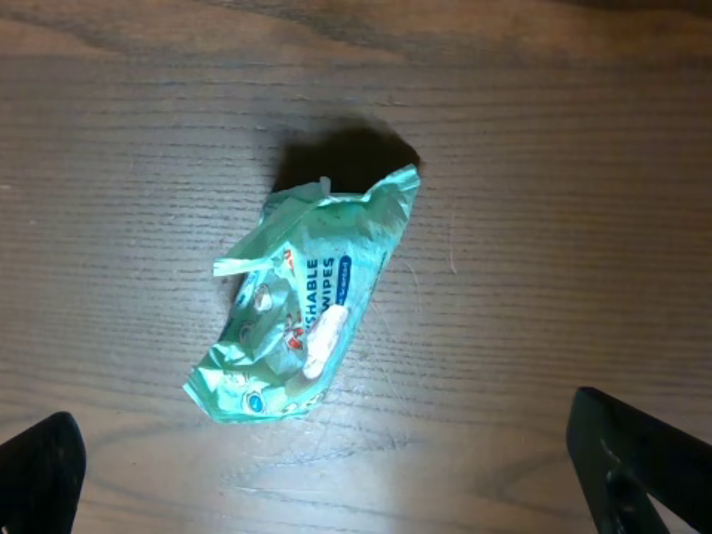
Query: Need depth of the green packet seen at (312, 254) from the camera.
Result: About 0.156 m.
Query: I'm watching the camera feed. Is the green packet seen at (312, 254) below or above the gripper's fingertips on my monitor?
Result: The green packet seen at (312, 254) appears above the gripper's fingertips in the shot.
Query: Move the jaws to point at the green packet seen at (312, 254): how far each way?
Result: Move the gripper 0.000 m to the right and 0.010 m up.
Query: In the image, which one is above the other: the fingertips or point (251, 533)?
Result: The fingertips appear above point (251, 533) in the image.
